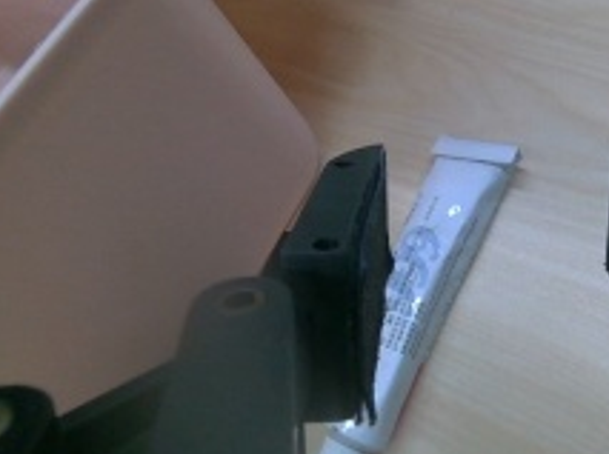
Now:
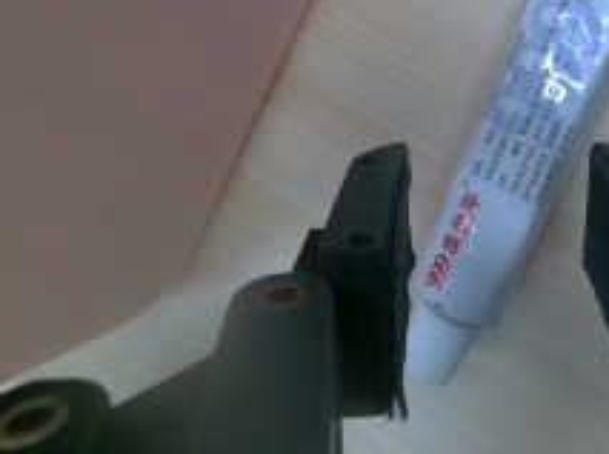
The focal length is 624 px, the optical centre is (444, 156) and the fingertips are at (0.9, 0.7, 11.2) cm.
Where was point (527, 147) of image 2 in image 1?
[396, 317]
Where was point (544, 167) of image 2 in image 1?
[407, 329]
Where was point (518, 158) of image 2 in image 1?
[391, 325]
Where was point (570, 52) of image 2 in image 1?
[422, 259]
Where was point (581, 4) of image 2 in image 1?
[429, 232]
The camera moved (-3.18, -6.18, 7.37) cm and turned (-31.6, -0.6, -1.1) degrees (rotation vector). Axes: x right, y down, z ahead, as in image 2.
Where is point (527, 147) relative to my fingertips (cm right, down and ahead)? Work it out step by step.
In image 1: (396, 317)
Lens distortion: small
Corrected for the turn = (396, 317) rotated by (31.6, 0.6, 1.1) degrees = (402, -37)
Shift in y = -37 - 147 = -184 px
Pixels from centre = -37 - 156 = -193 px
Depth = (focal length × move down - pixels from centre × move ahead) / shift = (624 × (-6.18) - (-193) × 7.37) / (-184) = (-3856.32 - (-1422.41)) / (-184) = -2433.91 / (-184) = 13.2 cm
Right of the camera = (x - centre x) × depth / focal length = (527 - 444) × 13.2 / 624 = 1.8 cm
Down from the camera = (y - centre y) × depth / focal length = (147 - 156) × 13.2 / 624 = -0.2 cm
From the fingertips = (right, down, depth) - fingertips = (1.8, -0.2, 13.2) - (0.9, 0.7, 11.2) = (0.9, -0.9, 2.0) cm
Would closing now pinch that exact spot? no
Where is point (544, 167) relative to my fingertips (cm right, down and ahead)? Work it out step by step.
In image 1: (407, 329)
Lens distortion: small
Corrected for the turn = (407, 329) rotated by (31.6, 0.6, 1.1) degrees = (414, -25)
Shift in y = -25 - 167 = -192 px
Pixels from centre = -25 - 156 = -181 px
Depth = (focal length × move down - pixels from centre × move ahead) / shift = (624 × (-6.18) - (-181) × 7.37) / (-192) = (-3856.32 - (-1333.97)) / (-192) = -2522.35 / (-192) = 13.1 cm
Right of the camera = (x - centre x) × depth / focal length = (544 - 444) × 13.1 / 624 = 2.1 cm
Down from the camera = (y - centre y) × depth / focal length = (167 - 156) × 13.1 / 624 = 0.2 cm
From the fingertips = (right, down, depth) - fingertips = (2.1, 0.2, 13.1) - (0.9, 0.7, 11.2) = (1.2, -0.5, 1.9) cm
Would closing now pinch that exact spot? no
